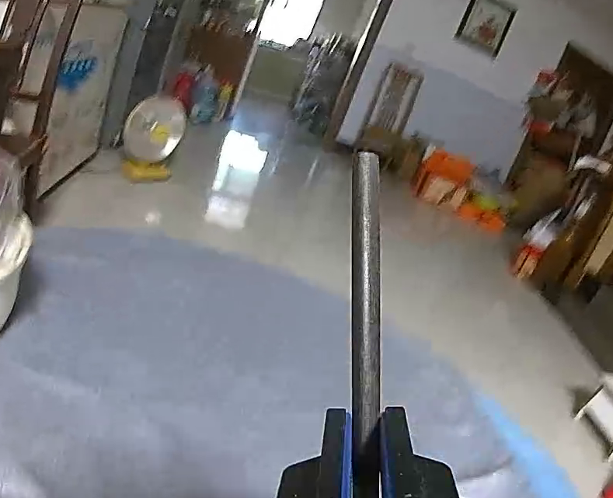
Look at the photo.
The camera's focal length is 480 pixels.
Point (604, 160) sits 2.60 meters from the camera.
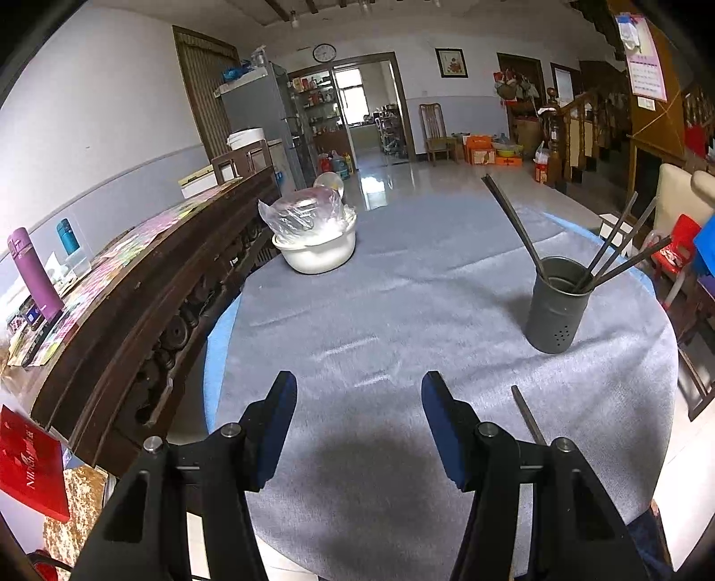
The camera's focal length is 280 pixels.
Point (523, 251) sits 0.47 meters from the camera.
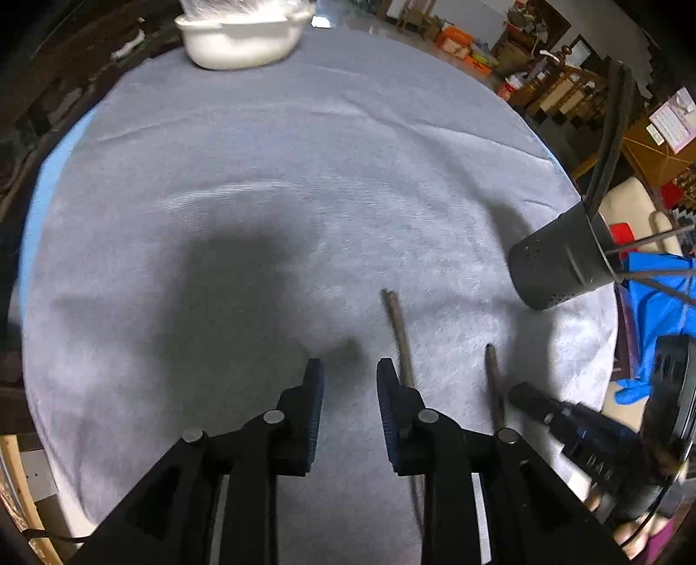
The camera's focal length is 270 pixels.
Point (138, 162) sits 0.16 meters from the camera.
